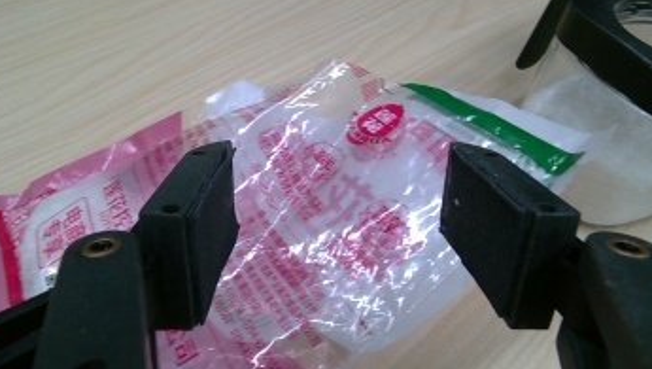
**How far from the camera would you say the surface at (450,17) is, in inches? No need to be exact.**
13 in

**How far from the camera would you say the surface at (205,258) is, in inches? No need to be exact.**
3 in

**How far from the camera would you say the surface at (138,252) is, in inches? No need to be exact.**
3 in

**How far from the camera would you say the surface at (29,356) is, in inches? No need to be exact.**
2 in

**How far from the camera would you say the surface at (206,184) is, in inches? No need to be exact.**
3 in

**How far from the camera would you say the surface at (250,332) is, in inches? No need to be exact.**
6 in

